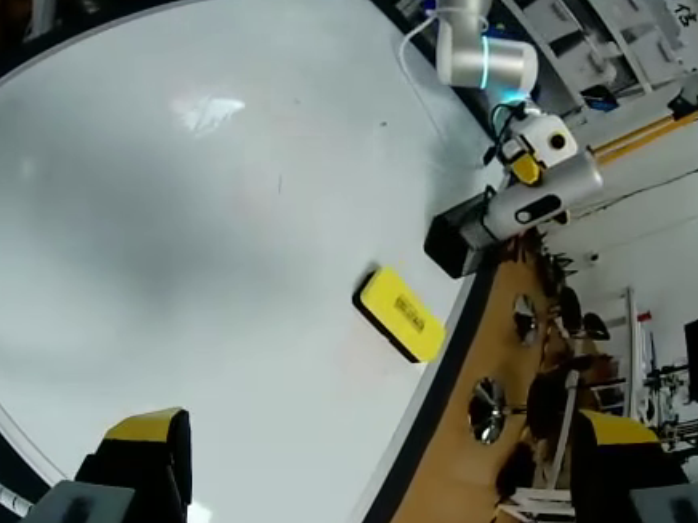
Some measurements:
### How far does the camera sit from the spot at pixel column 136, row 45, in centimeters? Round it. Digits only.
27

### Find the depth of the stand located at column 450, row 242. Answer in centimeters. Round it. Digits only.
45

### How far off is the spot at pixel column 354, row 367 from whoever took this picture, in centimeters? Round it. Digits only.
32

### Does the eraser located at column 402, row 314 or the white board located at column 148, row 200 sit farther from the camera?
eraser

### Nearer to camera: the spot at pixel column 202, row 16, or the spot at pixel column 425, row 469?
spot at pixel column 202, row 16

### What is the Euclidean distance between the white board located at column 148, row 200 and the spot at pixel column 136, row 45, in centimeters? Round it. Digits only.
21

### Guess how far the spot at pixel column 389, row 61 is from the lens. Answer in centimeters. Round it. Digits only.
55

